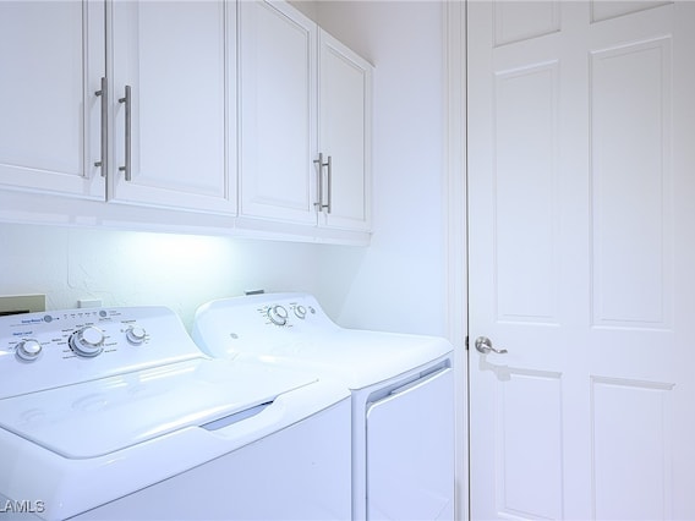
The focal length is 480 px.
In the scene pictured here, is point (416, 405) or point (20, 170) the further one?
point (416, 405)

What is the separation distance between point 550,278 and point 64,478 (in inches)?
65.4

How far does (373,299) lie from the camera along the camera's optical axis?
7.23 ft

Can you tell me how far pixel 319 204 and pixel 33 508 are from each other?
50.0 inches

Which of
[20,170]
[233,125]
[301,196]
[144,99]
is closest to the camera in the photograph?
[20,170]

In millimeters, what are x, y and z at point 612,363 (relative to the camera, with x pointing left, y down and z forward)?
(-946, 369, 1710)

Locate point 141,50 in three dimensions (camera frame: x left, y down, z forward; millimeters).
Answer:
(482, -491, 1129)

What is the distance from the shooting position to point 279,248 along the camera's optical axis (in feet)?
6.81

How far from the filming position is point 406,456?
1.36 metres

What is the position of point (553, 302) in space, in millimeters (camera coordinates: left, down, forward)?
(-780, 160, 1814)

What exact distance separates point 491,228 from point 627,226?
1.56ft

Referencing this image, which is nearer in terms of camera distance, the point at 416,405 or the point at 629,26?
the point at 416,405

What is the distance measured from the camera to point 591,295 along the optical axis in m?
1.75

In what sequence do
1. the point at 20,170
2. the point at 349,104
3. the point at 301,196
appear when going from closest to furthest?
the point at 20,170 → the point at 301,196 → the point at 349,104

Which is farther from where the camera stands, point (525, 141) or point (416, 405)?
point (525, 141)

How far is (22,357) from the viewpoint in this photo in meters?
1.03

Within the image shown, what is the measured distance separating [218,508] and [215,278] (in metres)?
1.05

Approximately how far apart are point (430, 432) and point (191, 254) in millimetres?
978

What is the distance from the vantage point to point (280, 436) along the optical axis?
0.92 meters

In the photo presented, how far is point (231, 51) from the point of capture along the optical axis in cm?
138

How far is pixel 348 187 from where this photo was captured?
6.40ft

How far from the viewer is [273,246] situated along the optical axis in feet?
6.69

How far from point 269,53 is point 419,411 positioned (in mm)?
1203
